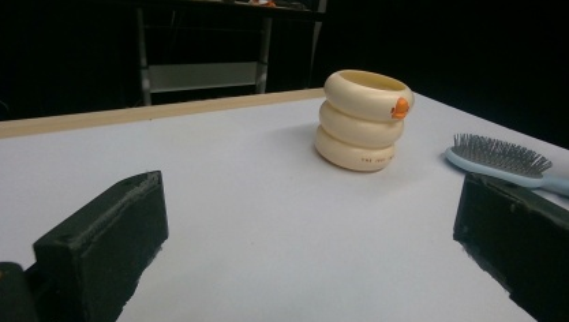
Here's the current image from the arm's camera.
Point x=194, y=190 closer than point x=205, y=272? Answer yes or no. no
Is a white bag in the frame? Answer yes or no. no
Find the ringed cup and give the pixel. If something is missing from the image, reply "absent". x=363, y=120
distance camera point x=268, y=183 310 mm
